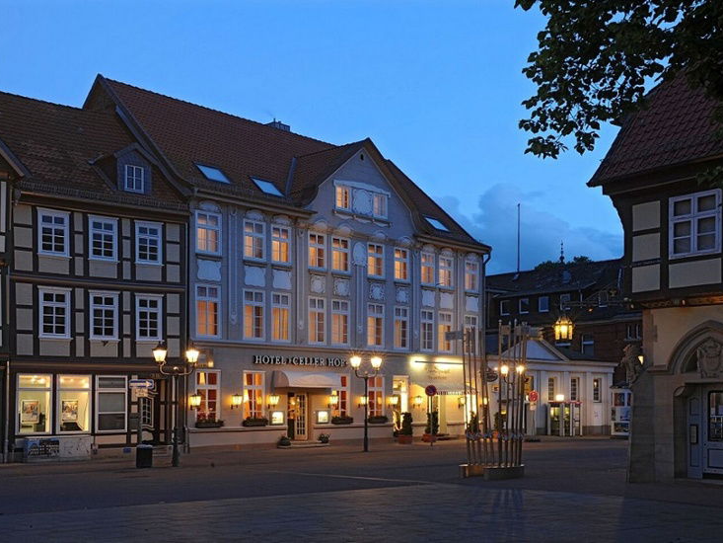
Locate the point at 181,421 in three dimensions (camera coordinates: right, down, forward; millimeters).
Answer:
(-6740, 5610, 42977)

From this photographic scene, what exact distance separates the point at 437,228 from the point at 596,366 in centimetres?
1596

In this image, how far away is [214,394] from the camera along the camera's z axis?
44351mm

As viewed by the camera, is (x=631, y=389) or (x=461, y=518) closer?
(x=461, y=518)

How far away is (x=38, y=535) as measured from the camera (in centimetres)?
1566

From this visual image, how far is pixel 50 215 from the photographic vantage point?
39389 mm

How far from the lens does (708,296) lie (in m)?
24.1

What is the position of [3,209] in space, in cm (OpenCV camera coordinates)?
(-1170, -201, 3742)

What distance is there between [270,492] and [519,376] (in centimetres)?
655

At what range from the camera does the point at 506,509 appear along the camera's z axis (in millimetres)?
19450

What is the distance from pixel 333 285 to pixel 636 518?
3238cm

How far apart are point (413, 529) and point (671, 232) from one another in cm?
1133

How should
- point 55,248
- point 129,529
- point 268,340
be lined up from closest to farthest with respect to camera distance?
point 129,529, point 55,248, point 268,340

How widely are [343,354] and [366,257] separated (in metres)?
4.60

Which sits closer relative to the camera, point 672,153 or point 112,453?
point 672,153

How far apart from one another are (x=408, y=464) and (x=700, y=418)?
36.8ft

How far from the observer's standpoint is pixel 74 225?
4001cm

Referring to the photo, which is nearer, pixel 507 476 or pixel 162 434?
pixel 507 476

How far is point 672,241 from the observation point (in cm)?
2508

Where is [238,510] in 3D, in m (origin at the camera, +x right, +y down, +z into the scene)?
(-2.07, 4.02, 19.22)

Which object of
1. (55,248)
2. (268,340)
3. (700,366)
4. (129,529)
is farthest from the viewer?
(268,340)

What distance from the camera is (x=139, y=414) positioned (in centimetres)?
4007

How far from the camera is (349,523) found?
1748 cm
